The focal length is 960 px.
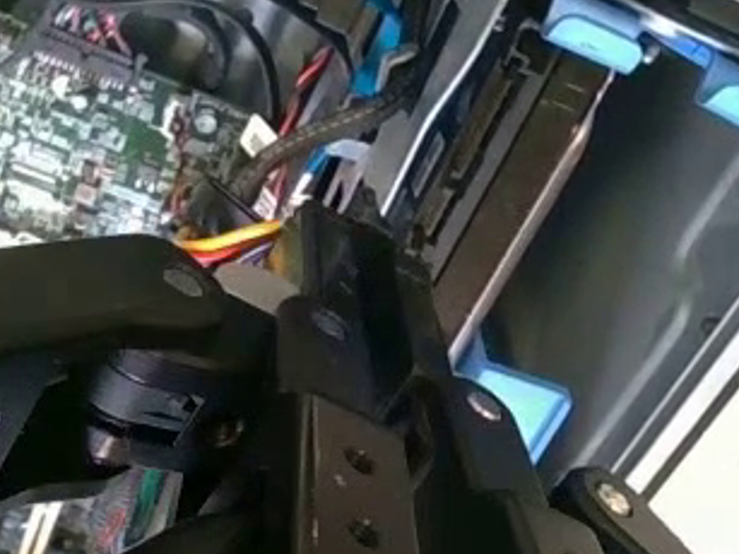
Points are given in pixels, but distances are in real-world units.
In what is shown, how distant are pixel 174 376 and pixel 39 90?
229 mm

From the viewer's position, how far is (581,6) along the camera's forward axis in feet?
0.535

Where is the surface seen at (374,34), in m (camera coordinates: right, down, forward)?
(0.001, -0.053, 0.212)

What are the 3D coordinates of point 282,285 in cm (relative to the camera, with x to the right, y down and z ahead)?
(-1.2, 0.1, 13.6)

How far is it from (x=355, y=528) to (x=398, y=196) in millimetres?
112

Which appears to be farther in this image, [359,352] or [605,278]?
[605,278]

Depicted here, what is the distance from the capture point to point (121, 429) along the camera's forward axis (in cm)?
10.6

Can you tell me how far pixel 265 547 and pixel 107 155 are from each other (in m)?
0.252

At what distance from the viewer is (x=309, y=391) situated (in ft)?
0.348

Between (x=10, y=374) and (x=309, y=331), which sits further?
(x=309, y=331)

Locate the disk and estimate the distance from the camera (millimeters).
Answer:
(516,148), 181 millimeters

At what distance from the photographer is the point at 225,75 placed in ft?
1.022

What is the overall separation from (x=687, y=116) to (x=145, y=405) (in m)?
0.175

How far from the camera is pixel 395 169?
19.1 centimetres

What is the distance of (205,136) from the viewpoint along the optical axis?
0.315 metres

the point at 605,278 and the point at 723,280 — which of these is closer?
the point at 723,280

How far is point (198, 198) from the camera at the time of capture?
0.311 meters

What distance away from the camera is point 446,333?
0.202m
